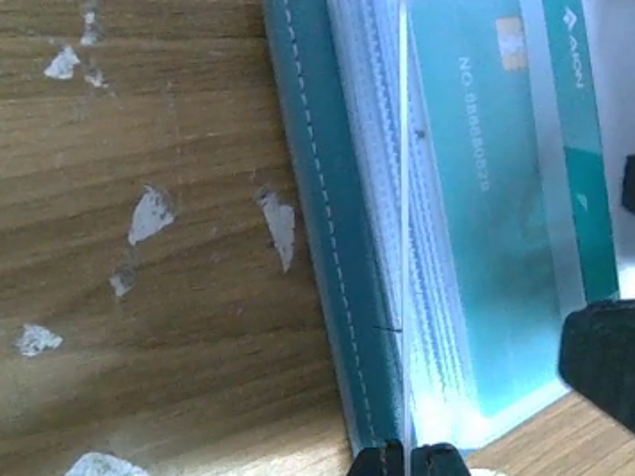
Prompt: the depth at the spot at (621, 355)? I need it in cm. Round it. Don't use digits.
Response: Eleven centimetres

Prompt: Which is nearer to us in this shot, the spot at (566, 9) or the spot at (339, 257)?
Response: The spot at (339, 257)

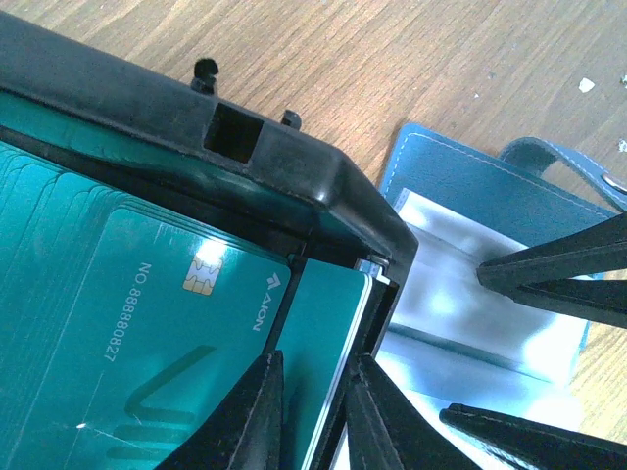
Prompt: the depth at the spot at (519, 23)? I need it in cm. Round it. Don't use digits.
Response: Fifteen centimetres

Prompt: Which is nearer to us in this shot, the spot at (354, 333) or the spot at (624, 141)?
Response: The spot at (354, 333)

